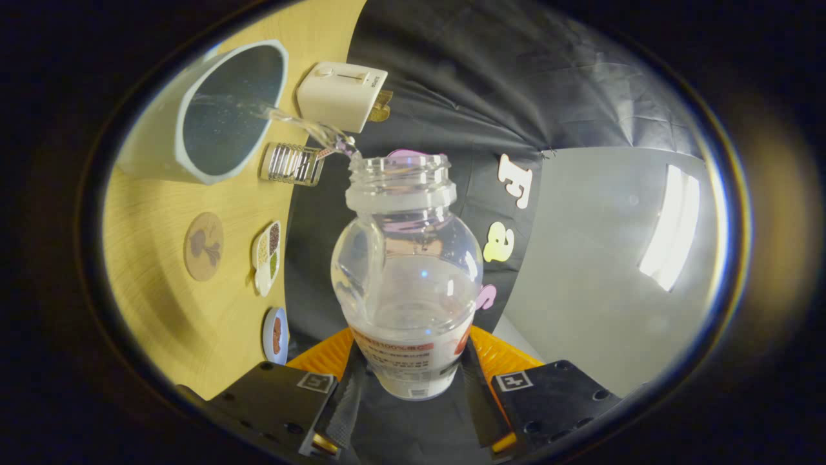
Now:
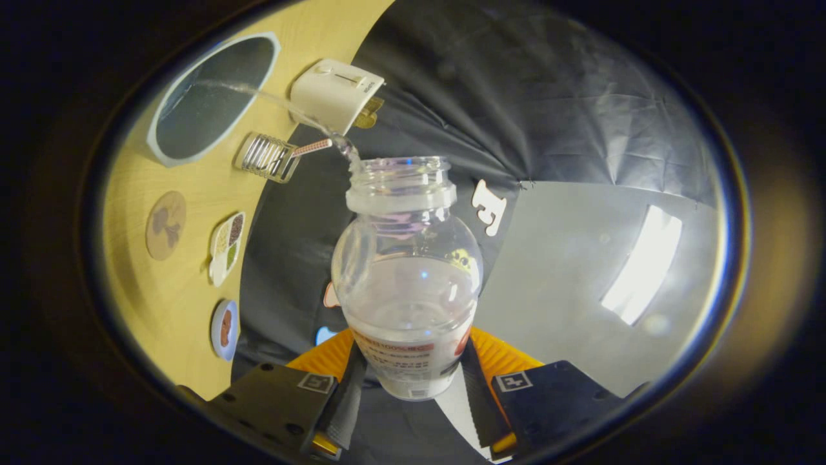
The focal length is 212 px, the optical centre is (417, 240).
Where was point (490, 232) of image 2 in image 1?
[521, 205]
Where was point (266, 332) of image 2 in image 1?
[315, 333]
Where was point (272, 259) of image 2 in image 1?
[313, 260]
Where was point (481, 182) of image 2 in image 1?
[504, 156]
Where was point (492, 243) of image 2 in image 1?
[524, 215]
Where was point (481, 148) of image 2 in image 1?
[496, 123]
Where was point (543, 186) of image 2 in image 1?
[564, 154]
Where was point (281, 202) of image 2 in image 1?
[314, 204]
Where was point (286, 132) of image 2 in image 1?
[303, 137]
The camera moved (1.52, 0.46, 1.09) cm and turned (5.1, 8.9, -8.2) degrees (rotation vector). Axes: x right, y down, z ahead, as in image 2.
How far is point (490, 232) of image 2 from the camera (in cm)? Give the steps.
Match in image 1: (521, 205)
Lens distortion: too large to triangulate
Depth by eye ≈ 135.1 cm
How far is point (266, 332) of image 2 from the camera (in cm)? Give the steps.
Match in image 1: (315, 333)
Lens distortion: too large to triangulate
Depth by eye ≈ 60.0 cm
